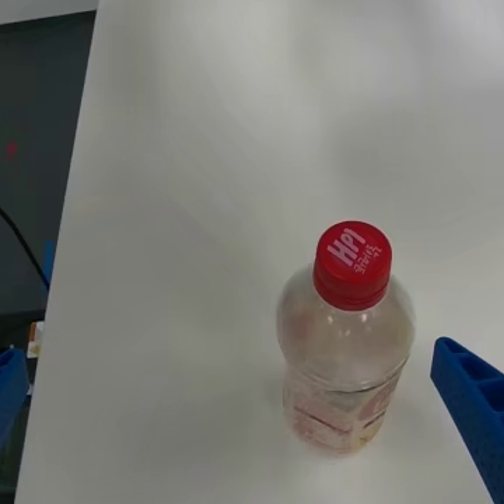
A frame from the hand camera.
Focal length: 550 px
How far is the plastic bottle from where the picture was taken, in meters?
That's 0.236 m.

